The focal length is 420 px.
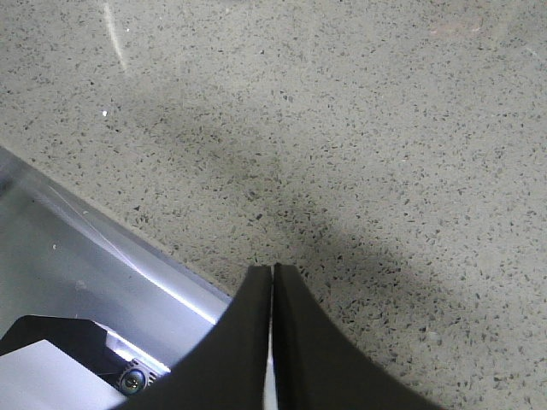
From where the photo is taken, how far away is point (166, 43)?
27.3 cm

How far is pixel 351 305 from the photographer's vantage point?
0.675 ft

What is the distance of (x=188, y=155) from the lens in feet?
0.785

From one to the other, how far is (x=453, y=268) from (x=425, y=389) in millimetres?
60

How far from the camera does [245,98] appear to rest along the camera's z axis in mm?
257

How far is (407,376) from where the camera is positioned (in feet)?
0.635

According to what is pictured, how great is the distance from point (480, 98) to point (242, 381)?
0.838 ft

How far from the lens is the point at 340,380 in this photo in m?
0.064

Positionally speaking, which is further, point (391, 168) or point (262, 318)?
point (391, 168)

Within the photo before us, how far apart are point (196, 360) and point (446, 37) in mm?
283

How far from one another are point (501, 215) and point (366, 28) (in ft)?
0.486

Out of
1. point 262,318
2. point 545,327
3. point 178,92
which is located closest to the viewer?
point 262,318

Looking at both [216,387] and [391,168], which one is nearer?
[216,387]

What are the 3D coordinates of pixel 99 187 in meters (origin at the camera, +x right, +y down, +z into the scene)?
(-0.093, -0.004, 0.229)

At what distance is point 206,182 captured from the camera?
232 millimetres

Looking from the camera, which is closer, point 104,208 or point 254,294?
point 254,294

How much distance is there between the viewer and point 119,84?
25.8 centimetres

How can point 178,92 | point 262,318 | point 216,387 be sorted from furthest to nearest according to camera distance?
point 178,92 > point 262,318 > point 216,387

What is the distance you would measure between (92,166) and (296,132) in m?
0.116

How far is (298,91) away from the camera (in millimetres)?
261

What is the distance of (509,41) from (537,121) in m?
0.065

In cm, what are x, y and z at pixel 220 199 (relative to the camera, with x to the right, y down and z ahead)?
(-2.7, 0.2, 22.7)

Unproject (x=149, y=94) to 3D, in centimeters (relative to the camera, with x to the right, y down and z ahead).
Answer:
(-7.4, -6.1, 25.6)
